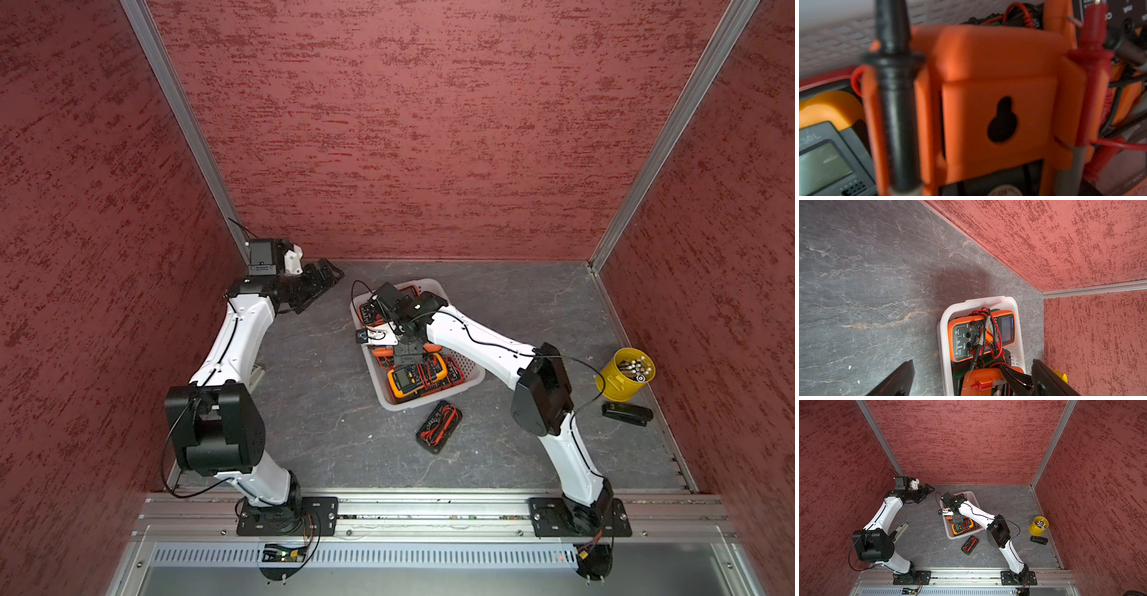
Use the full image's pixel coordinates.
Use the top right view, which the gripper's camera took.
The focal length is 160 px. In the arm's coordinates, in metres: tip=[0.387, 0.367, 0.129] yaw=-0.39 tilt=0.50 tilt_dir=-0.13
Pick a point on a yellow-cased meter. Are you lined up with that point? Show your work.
Yellow-cased meter: pixel (808, 161)
Where the gripper would land: (986, 182)
Gap right in the picture ≈ -0.087 m
Gap up in the picture ≈ 0.016 m
Picture right, in the arm's axes = (cos(yaw), sin(yaw)) = (cos(-0.39), sin(-0.39)) = (0.925, -0.380)
Picture up, in the arm's axes = (-sin(yaw), cos(yaw)) = (0.380, 0.925)
Move = gap right × picture right + gap up × picture up = -0.087 × (0.925, -0.380) + 0.016 × (0.380, 0.925) = (-0.074, 0.048) m
Target = tip + move = (0.387, 0.367) + (-0.074, 0.048) = (0.313, 0.415) m
Distance to move = √((-0.074)² + 0.048²) = 0.088 m
Lined up (within 0.02 m)? 0.088 ≥ 0.02, so no
